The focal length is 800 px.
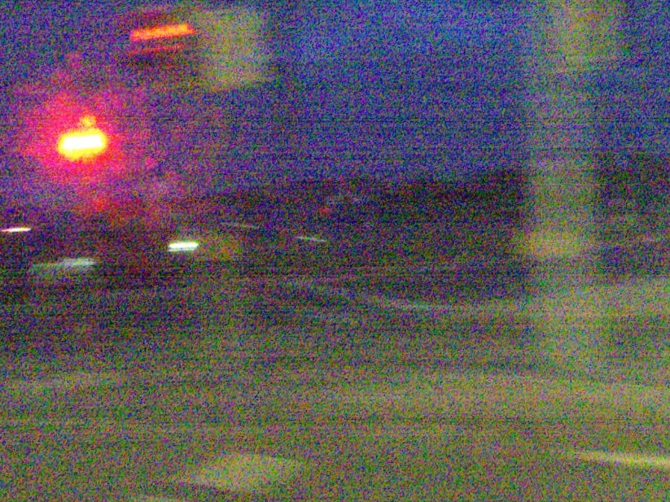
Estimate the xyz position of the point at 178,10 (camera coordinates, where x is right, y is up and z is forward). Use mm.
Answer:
(-1163, 1774, 6346)

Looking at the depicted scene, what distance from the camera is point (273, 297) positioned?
13018 millimetres

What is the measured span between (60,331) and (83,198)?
5.31 meters

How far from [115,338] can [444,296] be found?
4560 millimetres

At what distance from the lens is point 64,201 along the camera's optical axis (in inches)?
634

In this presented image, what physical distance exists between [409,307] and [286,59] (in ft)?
32.4

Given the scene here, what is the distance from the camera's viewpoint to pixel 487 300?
1104cm

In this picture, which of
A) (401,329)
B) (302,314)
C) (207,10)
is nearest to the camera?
(207,10)

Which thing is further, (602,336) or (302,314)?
(302,314)

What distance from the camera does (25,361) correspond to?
8495 millimetres

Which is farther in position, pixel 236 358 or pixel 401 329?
pixel 401 329

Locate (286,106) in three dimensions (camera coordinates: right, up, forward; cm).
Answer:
(-108, 321, 1893)

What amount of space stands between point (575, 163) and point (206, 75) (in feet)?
9.76

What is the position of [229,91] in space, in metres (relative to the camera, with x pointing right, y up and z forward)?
(-0.82, 1.24, 6.63)

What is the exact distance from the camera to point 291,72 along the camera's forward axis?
1900cm

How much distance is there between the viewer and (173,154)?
2337 cm

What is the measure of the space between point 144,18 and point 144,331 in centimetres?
477

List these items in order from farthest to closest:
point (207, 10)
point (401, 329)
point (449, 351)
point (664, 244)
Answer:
point (664, 244) → point (401, 329) → point (449, 351) → point (207, 10)

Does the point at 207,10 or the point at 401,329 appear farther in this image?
the point at 401,329

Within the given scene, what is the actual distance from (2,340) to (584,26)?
7553 millimetres

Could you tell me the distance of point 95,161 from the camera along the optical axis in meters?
15.5

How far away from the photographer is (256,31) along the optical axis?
6.80m

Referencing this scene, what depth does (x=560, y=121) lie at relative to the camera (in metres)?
6.07
